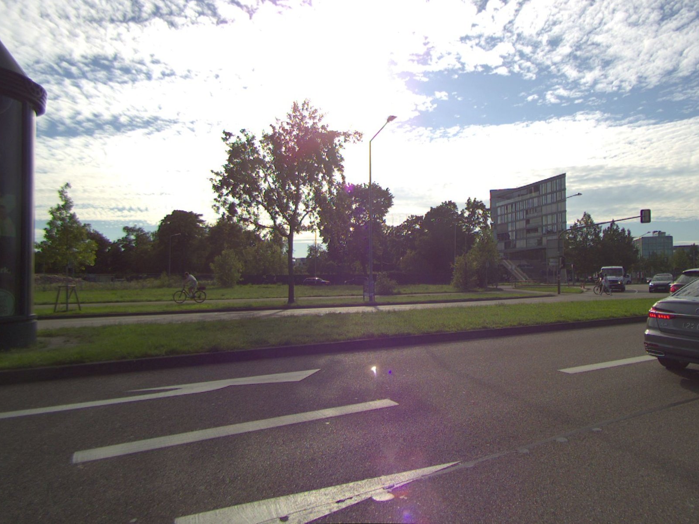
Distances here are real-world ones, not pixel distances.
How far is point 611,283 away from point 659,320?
33.0 meters

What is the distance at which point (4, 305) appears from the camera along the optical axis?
7178mm

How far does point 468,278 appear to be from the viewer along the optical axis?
38809 millimetres

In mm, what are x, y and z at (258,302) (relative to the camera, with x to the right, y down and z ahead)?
(-4552, 1959, 21752)

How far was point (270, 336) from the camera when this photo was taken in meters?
7.68

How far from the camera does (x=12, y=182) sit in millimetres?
7409

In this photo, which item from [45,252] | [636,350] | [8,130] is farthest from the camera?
[45,252]

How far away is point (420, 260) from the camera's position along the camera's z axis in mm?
79108

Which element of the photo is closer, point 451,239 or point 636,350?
point 636,350

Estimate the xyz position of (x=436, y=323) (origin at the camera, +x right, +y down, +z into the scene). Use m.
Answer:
(1.90, 1.29, 9.32)

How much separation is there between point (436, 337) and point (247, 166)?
54.3 feet

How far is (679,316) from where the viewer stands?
5480 millimetres

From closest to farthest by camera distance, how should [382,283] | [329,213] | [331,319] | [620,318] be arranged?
[331,319] < [620,318] < [329,213] < [382,283]

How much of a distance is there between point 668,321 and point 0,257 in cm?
987

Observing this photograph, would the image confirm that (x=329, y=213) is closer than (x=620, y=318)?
No

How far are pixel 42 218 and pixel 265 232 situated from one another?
1035 centimetres

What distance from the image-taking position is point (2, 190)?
7.22m

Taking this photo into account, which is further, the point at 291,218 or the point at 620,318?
the point at 291,218

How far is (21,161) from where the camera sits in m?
7.46

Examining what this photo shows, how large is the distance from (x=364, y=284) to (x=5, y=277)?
19.9 m

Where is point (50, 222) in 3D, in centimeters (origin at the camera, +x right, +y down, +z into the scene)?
(-1275, -163, 1898)

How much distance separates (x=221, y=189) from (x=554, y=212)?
38111 mm

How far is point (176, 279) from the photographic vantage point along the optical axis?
6121 cm
